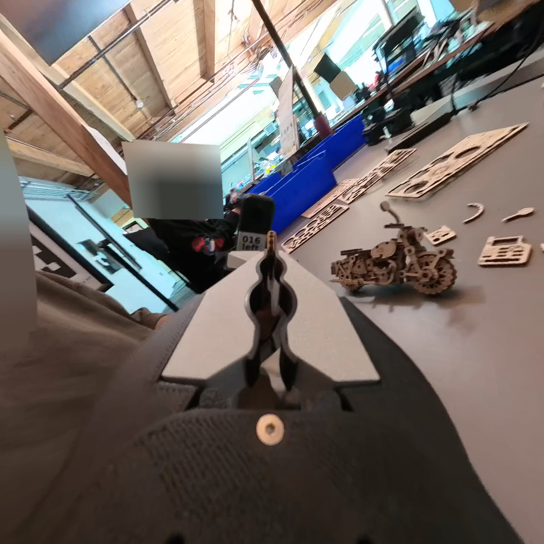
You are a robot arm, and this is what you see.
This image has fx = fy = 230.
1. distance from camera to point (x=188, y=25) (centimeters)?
around 387.2 centimeters
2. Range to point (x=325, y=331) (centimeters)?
around 7.8 centimeters
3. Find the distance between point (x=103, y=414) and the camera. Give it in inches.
around 2.2 inches
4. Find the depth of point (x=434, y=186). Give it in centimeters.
around 32.7 centimeters
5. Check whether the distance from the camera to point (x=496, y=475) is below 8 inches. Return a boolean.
true
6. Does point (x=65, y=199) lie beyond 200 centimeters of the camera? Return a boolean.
true
